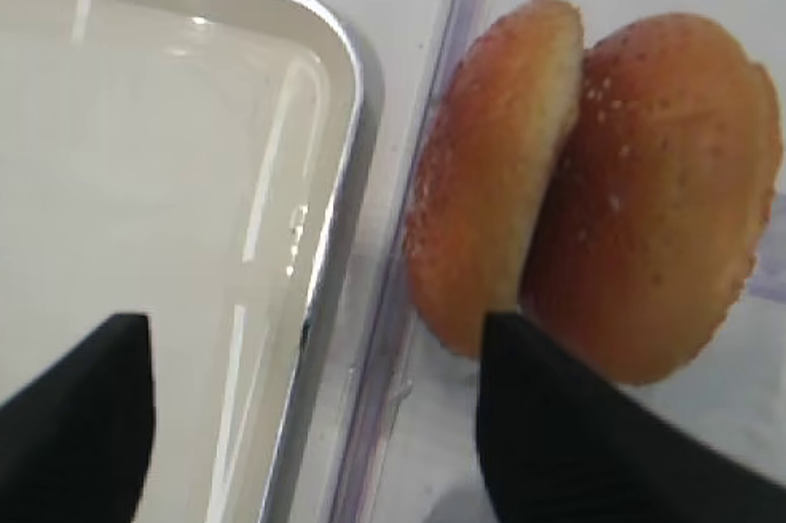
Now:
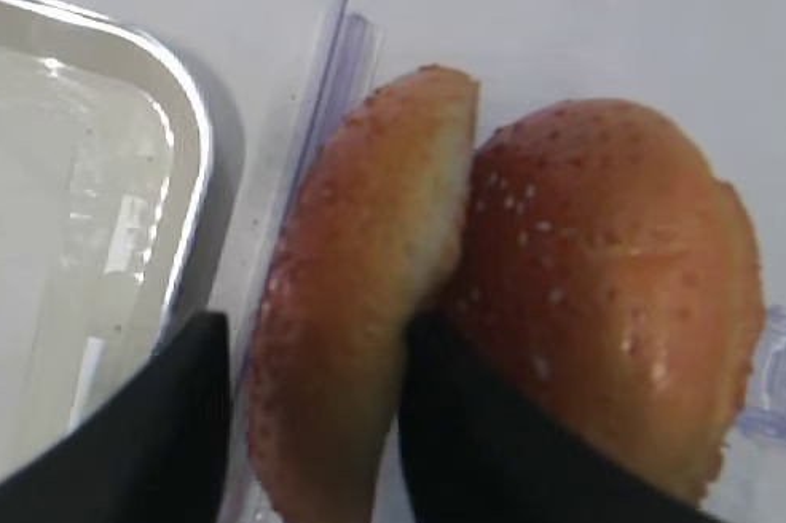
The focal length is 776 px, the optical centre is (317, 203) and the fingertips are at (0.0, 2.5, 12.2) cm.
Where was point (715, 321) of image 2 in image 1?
[742, 156]
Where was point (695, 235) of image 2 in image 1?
[726, 96]
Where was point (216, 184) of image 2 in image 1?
[361, 117]
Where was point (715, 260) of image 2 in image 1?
[741, 113]
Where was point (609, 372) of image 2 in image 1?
[664, 198]
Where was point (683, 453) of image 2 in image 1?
[722, 255]
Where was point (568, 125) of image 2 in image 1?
[636, 32]
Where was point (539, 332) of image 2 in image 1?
[613, 179]
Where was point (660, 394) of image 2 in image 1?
[703, 211]
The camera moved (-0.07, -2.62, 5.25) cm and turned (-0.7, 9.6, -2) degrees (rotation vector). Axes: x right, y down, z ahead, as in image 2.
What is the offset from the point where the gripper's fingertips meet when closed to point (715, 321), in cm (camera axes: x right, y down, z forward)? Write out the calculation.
Same point in image 1: (742, 156)
Lens distortion: small
Corrected for the turn = (742, 156) rotated by (0.7, -9.6, 2) degrees = (587, 162)
Disparity in y = 162 − 321 = -159 px
Pixels from centre = 162 − 203 = -41 px
Depth = (focal length × move down − pixels from centre × move ahead) / disparity = (776 × (-2.62) − (-41) × 5.25) / (-159) = (-2033.12 − (-215.25)) / (-159) = -1817.87 / (-159) = 11.4 cm
Right of the camera = (x − centre x) × depth / focal length = (715 − 317) × 11.4 / 776 = 5.8 cm
Down from the camera = (y − centre y) × depth / focal length = (321 − 203) × 11.4 / 776 = 1.7 cm
Offset = (right, down, depth) − fingertips = (5.8, 1.7, 11.4) − (0.0, 2.5, 12.2) = (5.8, -0.8, -0.8) cm
Between the fingers? no
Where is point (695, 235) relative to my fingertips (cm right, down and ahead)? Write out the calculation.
Same point in image 1: (726, 96)
Lens distortion: small
Corrected for the turn = (726, 96) rotated by (0.7, -9.6, 2) degrees = (576, 105)
Disparity in y = 105 − 235 = -130 px
Pixels from centre = 105 − 203 = -98 px
Depth = (focal length × move down − pixels from centre × move ahead) / disparity = (776 × (-2.62) − (-98) × 5.25) / (-130) = (-2033.12 − (-514.5)) / (-130) = -1518.62 / (-130) = 11.7 cm
Right of the camera = (x − centre x) × depth / focal length = (695 − 317) × 11.7 / 776 = 5.7 cm
Down from the camera = (y − centre y) × depth / focal length = (235 − 203) × 11.7 / 776 = 0.5 cm
Offset = (right, down, depth) − fingertips = (5.7, 0.5, 11.7) − (0.0, 2.5, 12.2) = (5.7, -2.0, -0.5) cm
Between the fingers? no
